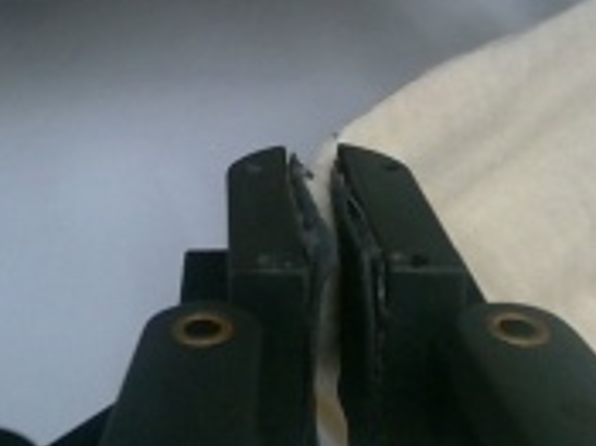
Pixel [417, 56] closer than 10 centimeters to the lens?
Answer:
no
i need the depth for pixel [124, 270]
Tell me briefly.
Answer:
The z-distance from the camera to pixel [124, 270] is 15.2 centimeters.
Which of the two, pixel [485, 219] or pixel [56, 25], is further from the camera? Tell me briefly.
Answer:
Comparing pixel [56, 25] and pixel [485, 219], the more distant object is pixel [56, 25].
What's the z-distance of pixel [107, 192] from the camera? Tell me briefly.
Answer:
From the viewpoint of this photo, pixel [107, 192] is 16.1 centimeters away.
